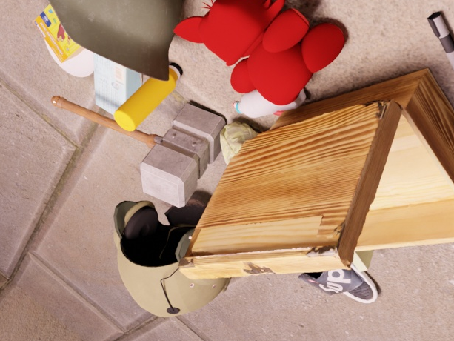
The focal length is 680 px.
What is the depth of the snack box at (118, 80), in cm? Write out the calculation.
Opposite edges: (110, 60), (110, 114)
Real size parallel to the image plane ≈ 9.9 cm
Size in the image = 114 - 60 = 54 px
Depth = focal length · real size / size in the image = 680 · 9.9 / 54 = 124.7 cm
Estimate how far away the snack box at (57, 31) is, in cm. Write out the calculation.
Opposite edges: (40, 12), (73, 56)
Real size parallel to the image plane ≈ 9.5 cm
Size in the image = √((73 - 40)² + (56 - 12)²) = 55 px
Depth = focal length · real size / size in the image = 680 · 9.5 / 55 = 117.5 cm
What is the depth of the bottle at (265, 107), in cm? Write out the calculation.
Opposite edges: (234, 106), (307, 96)
Real size parallel to the image plane ≈ 11.6 cm
Size in the image = √((307 - 234)² + (106 - 96)²) = 74 px
Depth = focal length · real size / size in the image = 680 · 11.6 / 74 = 106.6 cm
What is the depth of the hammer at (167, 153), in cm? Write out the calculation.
Opposite edges: (51, 98), (209, 164)
Real size parallel to the image plane ≈ 30.4 cm
Size in the image = √((209 - 51)² + (164 - 98)²) = 171 px
Depth = focal length · real size / size in the image = 680 · 30.4 / 171 = 120.9 cm
